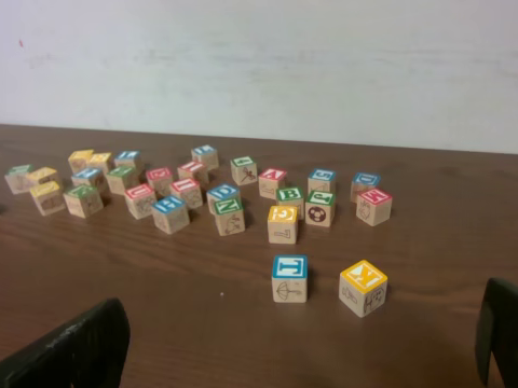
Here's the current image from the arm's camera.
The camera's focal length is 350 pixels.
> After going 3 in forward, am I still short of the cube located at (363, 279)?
yes
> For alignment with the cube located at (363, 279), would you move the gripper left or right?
right
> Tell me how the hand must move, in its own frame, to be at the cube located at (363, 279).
2.3 in to the right, 4.7 in down, 6.6 in forward
